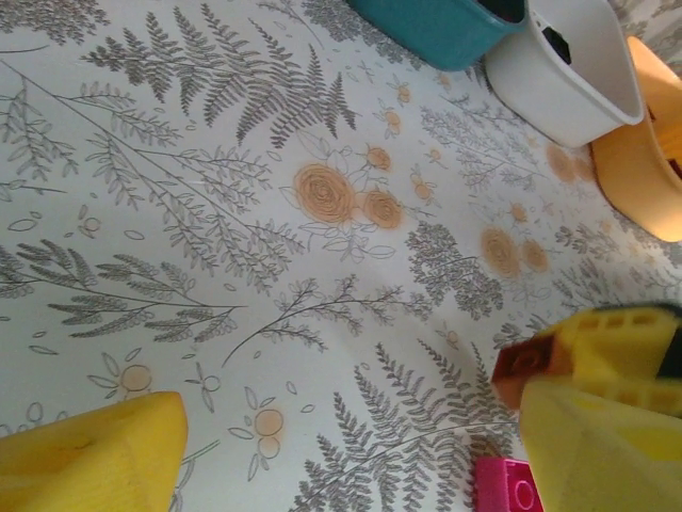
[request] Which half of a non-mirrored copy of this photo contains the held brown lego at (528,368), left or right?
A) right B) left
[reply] A
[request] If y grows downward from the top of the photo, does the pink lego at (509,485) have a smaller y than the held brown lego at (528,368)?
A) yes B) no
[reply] B
